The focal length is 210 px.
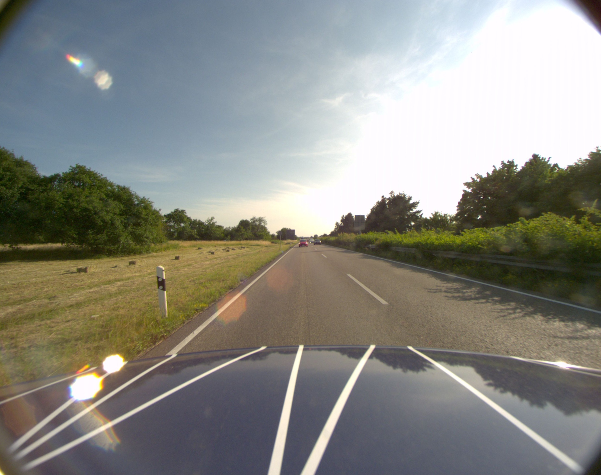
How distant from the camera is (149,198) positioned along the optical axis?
27.4 m

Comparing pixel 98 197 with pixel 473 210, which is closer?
pixel 98 197

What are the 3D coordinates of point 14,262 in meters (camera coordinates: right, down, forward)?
(-25.54, 2.01, 18.75)

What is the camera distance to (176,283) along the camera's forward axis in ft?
31.8

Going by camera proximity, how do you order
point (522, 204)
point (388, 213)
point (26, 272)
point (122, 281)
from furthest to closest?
point (388, 213) → point (522, 204) → point (26, 272) → point (122, 281)

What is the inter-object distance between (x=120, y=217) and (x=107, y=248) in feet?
12.5

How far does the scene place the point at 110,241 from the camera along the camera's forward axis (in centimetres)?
2279

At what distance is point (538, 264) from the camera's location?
591 centimetres

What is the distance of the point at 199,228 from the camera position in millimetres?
72431

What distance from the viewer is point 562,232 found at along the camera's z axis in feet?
19.2

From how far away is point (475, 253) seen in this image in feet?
26.3

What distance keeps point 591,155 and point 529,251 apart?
22924mm

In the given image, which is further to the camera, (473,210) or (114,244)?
(473,210)

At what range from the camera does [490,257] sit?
24.3ft

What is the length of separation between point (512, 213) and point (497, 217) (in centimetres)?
216

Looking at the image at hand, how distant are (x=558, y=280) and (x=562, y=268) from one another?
27.8 inches

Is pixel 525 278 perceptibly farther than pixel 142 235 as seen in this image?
No

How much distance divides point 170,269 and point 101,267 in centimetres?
537

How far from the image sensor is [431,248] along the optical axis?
10.7m

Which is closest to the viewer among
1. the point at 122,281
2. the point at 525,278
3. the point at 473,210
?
the point at 525,278

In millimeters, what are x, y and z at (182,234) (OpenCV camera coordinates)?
(-37118, -1600, 65709)

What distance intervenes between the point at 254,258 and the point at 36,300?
535 inches

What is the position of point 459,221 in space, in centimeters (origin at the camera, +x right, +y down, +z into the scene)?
(2627, -303, 3517)
